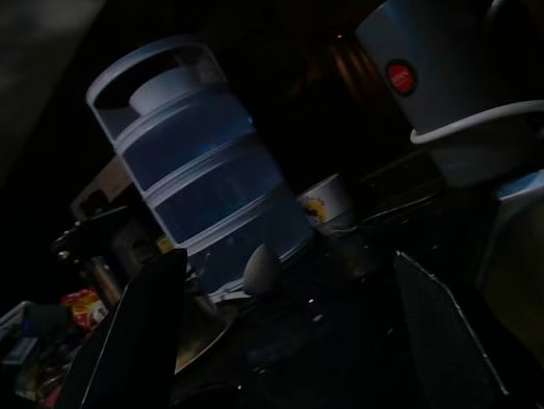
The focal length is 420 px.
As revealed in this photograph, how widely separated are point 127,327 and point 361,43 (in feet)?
1.657

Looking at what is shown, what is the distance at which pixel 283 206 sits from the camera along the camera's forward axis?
0.675 meters

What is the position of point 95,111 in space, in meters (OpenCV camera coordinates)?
(-0.293, -0.154, 0.689)

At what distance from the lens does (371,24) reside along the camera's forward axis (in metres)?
0.475

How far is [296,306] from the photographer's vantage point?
455mm

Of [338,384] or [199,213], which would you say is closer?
[338,384]

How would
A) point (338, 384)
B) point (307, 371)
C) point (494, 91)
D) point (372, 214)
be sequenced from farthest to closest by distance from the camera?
point (372, 214)
point (494, 91)
point (307, 371)
point (338, 384)

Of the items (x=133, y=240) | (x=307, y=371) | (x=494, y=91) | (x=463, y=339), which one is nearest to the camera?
(x=463, y=339)

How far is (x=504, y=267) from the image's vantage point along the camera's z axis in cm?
38.1

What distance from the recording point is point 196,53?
0.703 m

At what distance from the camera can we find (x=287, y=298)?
501 mm

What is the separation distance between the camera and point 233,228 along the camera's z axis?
64.3 centimetres

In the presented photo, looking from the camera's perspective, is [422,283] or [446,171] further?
[446,171]

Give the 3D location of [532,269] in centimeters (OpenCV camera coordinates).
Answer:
(24.4, 6.0, 40.4)

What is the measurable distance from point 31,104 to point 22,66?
0.482 ft

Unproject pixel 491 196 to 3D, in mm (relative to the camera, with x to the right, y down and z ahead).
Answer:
(240, -9, 468)

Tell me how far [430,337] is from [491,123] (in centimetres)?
41.9

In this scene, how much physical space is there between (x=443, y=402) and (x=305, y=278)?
458mm

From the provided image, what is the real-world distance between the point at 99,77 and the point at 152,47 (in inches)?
3.93

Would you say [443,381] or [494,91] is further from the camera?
[494,91]

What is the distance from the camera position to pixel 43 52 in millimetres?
850

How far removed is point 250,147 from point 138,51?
0.238m

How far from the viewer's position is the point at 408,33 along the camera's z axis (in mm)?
454
